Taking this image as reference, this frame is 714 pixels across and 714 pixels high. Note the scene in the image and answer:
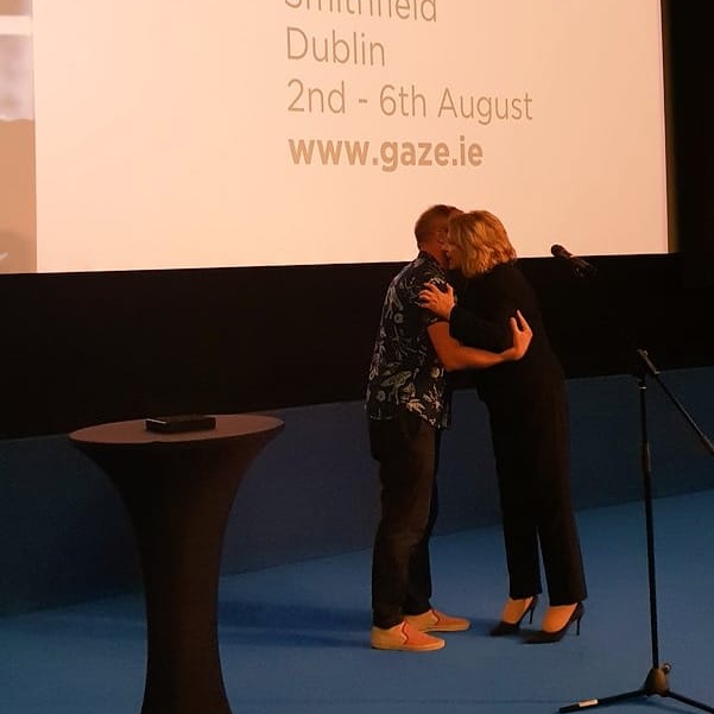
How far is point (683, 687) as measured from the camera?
300 cm

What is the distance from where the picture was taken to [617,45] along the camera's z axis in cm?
527

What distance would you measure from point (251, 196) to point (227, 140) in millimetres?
222

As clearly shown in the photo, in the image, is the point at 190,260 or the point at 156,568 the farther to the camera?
the point at 190,260

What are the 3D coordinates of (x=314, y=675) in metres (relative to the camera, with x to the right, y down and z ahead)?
(-0.11, 0.86, 3.21)

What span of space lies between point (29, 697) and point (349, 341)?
6.86ft

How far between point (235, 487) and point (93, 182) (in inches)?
74.2

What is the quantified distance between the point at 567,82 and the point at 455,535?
6.70 ft

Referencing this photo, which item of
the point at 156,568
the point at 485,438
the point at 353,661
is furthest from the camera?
the point at 485,438

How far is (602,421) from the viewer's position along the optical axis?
5.46 meters

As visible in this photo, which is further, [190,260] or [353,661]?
[190,260]

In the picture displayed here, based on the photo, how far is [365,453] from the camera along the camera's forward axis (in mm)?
4742

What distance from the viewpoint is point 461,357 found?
3258 millimetres

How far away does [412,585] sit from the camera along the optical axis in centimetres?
363

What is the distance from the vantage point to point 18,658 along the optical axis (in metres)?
3.50

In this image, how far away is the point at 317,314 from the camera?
4.70m

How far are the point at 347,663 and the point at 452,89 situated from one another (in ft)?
8.06

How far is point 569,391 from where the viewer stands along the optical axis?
5.30 m

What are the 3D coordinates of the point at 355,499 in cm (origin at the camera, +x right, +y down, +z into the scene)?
(0, 57, 473)

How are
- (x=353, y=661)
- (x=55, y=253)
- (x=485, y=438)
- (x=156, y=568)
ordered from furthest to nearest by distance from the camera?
(x=485, y=438)
(x=55, y=253)
(x=353, y=661)
(x=156, y=568)

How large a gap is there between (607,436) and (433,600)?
184 cm

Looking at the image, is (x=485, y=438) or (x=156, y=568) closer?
(x=156, y=568)

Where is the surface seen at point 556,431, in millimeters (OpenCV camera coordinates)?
(582, 218, 3393)
